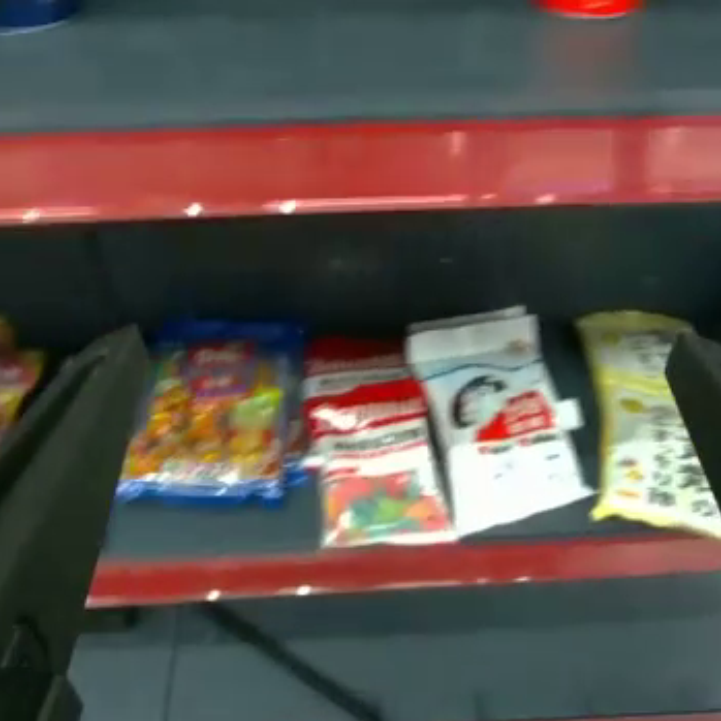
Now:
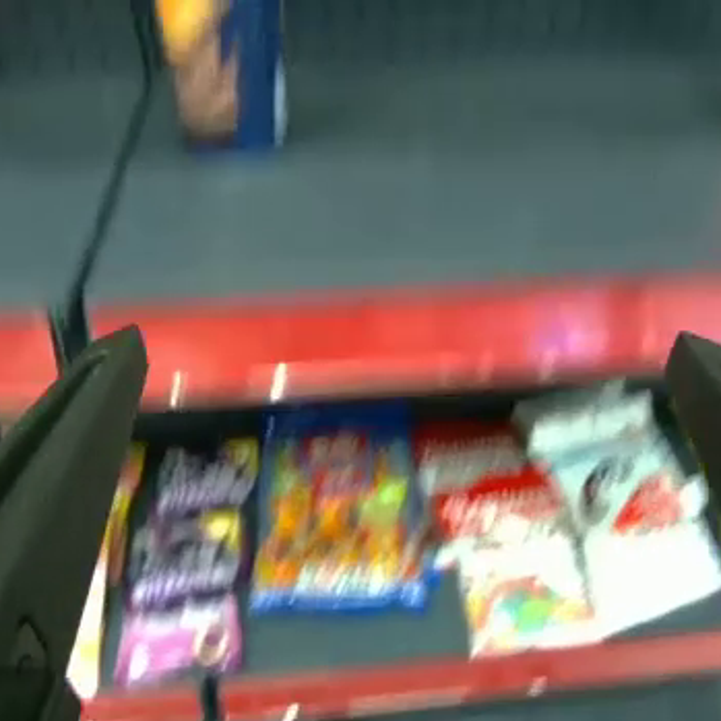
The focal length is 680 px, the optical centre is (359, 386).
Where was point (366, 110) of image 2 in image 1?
out of view
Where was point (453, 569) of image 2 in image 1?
[315, 469]
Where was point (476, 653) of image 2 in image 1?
[327, 545]
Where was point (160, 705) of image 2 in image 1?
hidden
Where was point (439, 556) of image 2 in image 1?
[302, 458]
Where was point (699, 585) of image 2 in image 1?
[561, 495]
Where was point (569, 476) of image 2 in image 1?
[440, 387]
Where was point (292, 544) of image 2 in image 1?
[161, 439]
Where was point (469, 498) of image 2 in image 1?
[341, 405]
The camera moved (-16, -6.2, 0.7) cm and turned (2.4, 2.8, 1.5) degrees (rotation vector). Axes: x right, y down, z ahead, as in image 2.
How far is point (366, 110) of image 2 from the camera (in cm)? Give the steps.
In image 1: out of view, so can't triangulate
Depth ≈ 45.4 cm
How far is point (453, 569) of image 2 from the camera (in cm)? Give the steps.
In image 1: (315, 469)
Lens distortion: small
Without the rotation = (315, 469) rotated by (-2.4, -2.8, -1.5) degrees = (284, 500)
Shift in x = 284 - 453 = -169 px
Pixels from centre = 284 - 359 = -75 px
Depth = (focal length × move right - pixels from centre × move ahead) / shift = (680 × (-16) - (-75) × 0.7) / (-169) = (-10880 - (-52.5)) / (-169) = -10827.5 / (-169) = 64.1 cm
